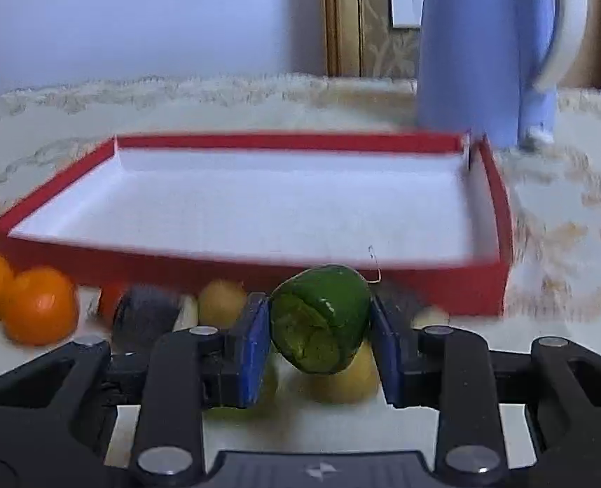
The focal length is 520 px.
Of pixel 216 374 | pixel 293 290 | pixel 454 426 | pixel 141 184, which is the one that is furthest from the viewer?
pixel 141 184

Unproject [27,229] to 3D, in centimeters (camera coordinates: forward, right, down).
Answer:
(34.4, -19.7, -0.6)

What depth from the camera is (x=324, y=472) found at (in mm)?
58

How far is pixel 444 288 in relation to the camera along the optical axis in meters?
0.247

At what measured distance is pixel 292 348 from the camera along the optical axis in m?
0.139

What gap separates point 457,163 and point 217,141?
202 mm

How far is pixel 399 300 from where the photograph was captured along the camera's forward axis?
224 mm

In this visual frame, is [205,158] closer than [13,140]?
Yes

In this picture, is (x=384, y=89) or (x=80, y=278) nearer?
(x=80, y=278)

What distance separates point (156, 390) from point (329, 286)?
0.071m

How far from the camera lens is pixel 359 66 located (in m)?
1.000

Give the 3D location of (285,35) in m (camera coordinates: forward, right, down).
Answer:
(1.063, -0.035, -0.446)

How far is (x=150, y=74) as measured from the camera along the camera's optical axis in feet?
3.644

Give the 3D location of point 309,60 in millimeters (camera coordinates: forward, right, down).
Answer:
(1087, 19, -396)

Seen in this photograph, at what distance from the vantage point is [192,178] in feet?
1.436

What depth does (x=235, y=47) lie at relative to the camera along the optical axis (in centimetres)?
108.0

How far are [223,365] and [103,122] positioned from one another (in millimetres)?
602

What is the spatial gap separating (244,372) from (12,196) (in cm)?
42.5

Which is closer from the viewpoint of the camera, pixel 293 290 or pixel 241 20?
pixel 293 290

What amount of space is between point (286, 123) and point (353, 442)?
428 millimetres

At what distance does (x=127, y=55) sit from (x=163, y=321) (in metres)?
1.034

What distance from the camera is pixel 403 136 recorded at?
1.341 ft

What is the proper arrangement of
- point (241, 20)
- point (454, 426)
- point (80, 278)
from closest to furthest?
point (454, 426) < point (80, 278) < point (241, 20)
